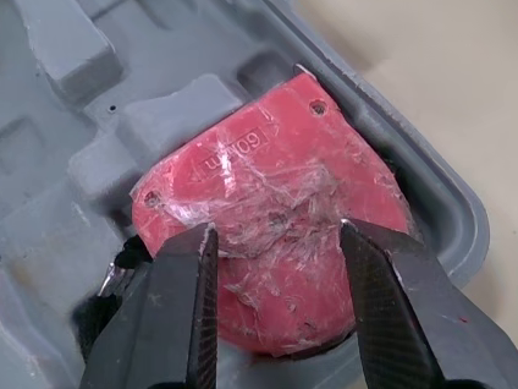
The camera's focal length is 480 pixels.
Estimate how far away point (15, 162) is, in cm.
12.7
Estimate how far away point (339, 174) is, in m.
0.10
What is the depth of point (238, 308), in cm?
10.2
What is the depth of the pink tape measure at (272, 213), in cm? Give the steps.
Actual span ≈ 5.1 cm
Opposite edges: (204, 130), (352, 311)
Apparent span = √((352 − 204)² + (311 − 130)²) = 234 px
Distance = focal length × actual span ÷ apparent span = 480 × 5.1 ÷ 234 = 10.5 cm
